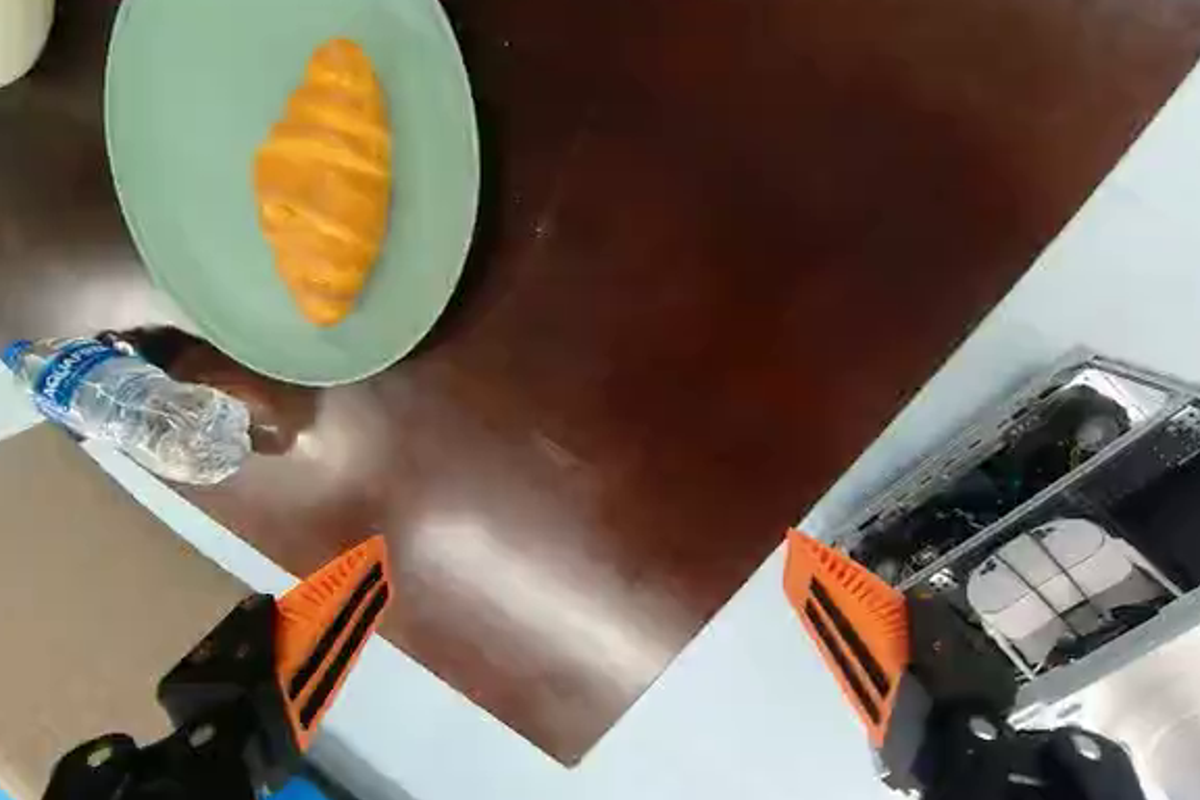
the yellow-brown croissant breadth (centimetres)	6.5
